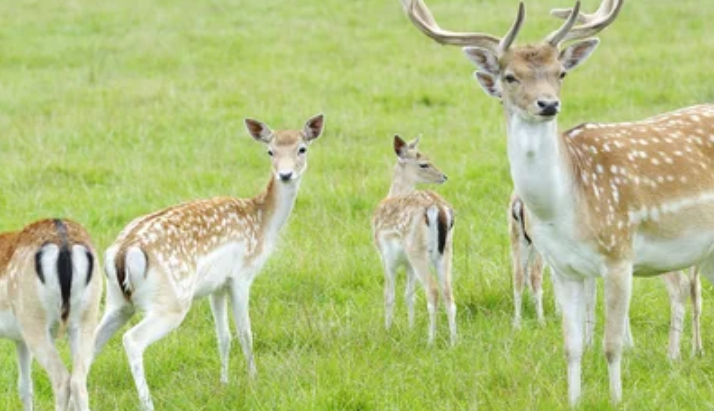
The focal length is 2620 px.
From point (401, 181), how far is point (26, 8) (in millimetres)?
22924

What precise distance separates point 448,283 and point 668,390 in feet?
10.8

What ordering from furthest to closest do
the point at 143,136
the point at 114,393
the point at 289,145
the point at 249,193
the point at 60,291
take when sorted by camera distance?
the point at 143,136 > the point at 249,193 > the point at 289,145 > the point at 114,393 > the point at 60,291

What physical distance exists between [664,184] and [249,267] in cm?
293

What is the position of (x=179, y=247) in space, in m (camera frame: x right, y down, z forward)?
(-0.84, 0.20, 12.33)

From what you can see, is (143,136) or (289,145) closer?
(289,145)

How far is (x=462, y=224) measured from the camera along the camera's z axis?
57.7 ft

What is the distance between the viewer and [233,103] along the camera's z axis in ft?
85.3

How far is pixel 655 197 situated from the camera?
11287mm

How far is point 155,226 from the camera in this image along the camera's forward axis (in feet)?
40.5

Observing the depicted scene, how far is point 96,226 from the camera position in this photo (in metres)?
18.1

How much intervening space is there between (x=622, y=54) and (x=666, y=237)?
1732 centimetres

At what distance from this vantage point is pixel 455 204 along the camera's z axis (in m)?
18.6

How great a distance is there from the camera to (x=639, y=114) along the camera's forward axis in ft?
75.2

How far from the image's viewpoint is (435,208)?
14508mm

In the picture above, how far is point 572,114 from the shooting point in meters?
23.5

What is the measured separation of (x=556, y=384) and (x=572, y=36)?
159 cm

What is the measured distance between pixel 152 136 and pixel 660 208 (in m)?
12.7

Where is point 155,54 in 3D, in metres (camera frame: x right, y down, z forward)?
(-2.42, -1.81, 31.47)

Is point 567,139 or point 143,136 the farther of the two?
point 143,136

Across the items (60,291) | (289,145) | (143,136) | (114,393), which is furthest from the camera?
(143,136)

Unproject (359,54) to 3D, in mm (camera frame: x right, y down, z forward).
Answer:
(32, -1758, 30590)

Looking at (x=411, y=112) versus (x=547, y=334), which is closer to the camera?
(x=547, y=334)
